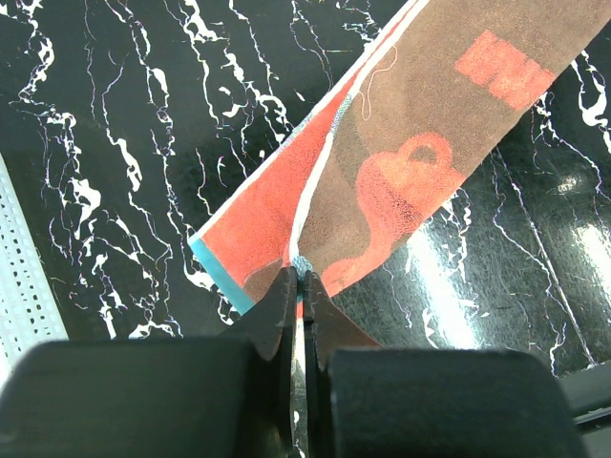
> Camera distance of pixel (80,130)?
35.2 cm
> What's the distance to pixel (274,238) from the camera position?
21.4 cm
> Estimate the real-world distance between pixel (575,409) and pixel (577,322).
6.7 cm
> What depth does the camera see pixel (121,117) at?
34.6 cm
